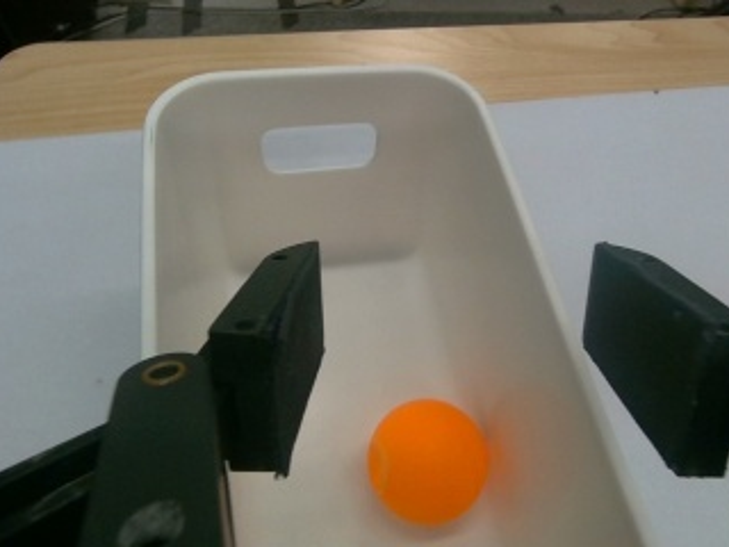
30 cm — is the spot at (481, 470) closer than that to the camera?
Yes.

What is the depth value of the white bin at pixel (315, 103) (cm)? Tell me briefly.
Close to 16 cm.

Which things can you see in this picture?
I can see an orange ball, a white container with a handle slot, two black gripper fingers and a tabletop with a pale covering.

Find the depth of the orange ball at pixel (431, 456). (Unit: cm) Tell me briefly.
Roughly 17 cm.

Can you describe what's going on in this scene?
A gripper with two open fingers is positioned over a white plastic container with a ball inside it. The container sits on a pale surface, with a strip of light wood visible behind it.

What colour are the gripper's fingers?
The gripper's fingers are black.

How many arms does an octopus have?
Eight arms

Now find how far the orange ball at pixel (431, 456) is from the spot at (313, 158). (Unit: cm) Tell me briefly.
Estimated: 16 cm.

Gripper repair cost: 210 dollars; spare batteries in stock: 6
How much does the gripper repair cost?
210 dollars

